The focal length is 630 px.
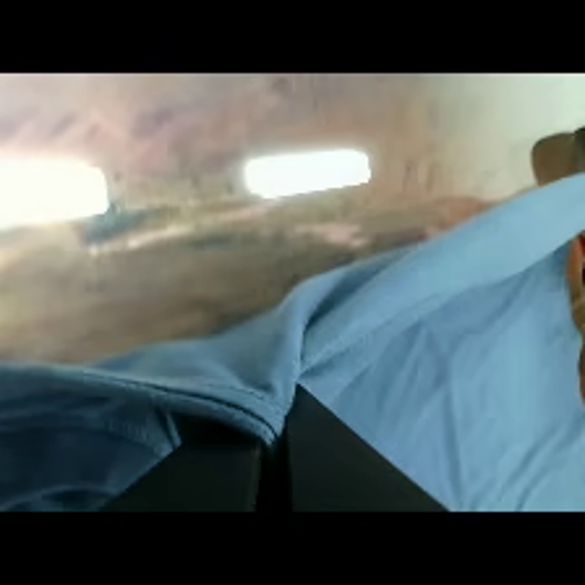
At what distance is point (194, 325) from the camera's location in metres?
0.306

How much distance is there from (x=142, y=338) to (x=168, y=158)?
8.6cm

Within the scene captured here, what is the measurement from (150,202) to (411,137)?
0.835 feet

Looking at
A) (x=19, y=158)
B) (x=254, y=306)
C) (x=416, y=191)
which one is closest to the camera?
(x=19, y=158)

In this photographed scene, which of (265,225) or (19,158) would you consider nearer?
(19,158)

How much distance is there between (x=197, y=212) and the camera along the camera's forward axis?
0.309 metres

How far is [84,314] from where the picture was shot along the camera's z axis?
0.262m

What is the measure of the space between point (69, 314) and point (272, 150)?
157mm

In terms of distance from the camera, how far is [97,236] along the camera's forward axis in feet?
0.875

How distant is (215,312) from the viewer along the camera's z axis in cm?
31.6

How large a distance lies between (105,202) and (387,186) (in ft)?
0.768

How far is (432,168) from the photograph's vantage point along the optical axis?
1.611ft

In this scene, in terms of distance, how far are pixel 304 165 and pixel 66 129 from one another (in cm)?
15.7

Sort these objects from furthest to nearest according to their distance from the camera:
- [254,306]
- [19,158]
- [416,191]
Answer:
[416,191]
[254,306]
[19,158]

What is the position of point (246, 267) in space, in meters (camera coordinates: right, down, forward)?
(-0.014, -0.019, 0.335)

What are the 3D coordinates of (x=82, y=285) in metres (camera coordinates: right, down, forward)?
(-0.080, -0.007, 0.261)

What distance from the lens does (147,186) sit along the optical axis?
0.941 feet

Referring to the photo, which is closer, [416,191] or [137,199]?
[137,199]

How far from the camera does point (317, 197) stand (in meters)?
0.383

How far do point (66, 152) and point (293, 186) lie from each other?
14.6 cm

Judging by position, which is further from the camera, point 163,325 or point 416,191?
point 416,191

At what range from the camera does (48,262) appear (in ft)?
0.822

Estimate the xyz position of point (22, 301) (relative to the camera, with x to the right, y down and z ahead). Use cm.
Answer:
(-9.7, 0.0, 24.3)
